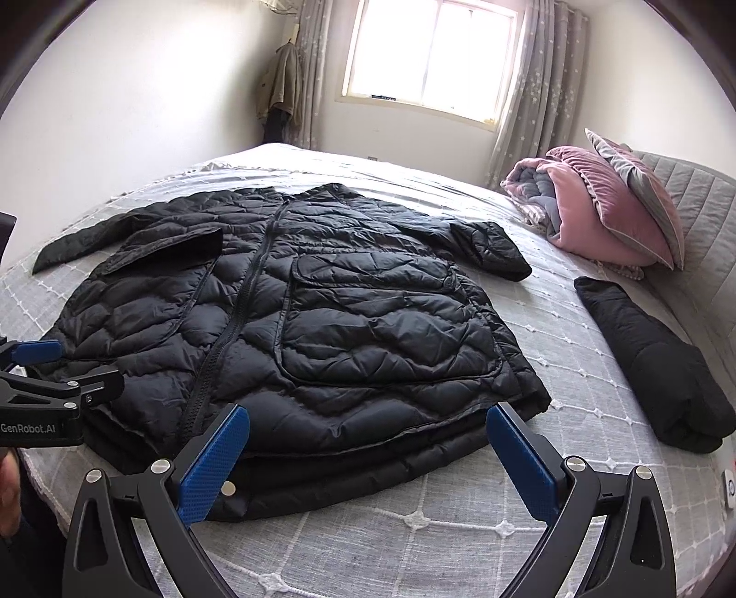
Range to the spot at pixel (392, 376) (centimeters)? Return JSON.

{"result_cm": 22.7}

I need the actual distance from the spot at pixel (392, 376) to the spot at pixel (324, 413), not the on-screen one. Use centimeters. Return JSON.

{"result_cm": 6.4}

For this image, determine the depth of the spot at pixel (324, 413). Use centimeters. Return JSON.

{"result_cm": 19.6}

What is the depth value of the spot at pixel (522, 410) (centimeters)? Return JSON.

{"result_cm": 23.5}

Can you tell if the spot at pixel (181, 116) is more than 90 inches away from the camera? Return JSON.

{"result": false}

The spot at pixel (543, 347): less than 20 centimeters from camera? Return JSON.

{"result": false}

